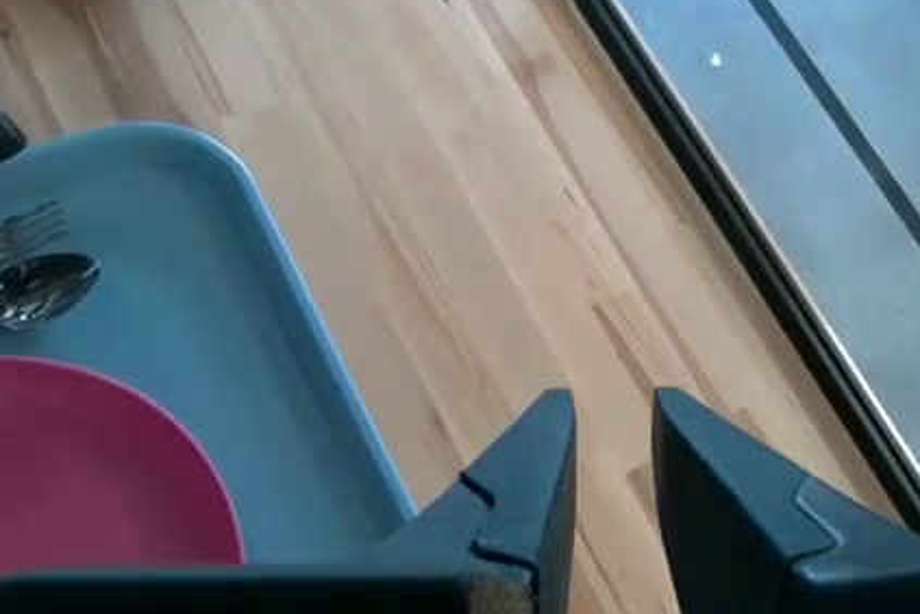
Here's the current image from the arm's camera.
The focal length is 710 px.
> Would a small move of the gripper to the camera's left take it farther from the spoon at (44,284)?
No.
> After a vertical flip of this frame, where would the spoon at (44,284) appear: right or left?
Left.
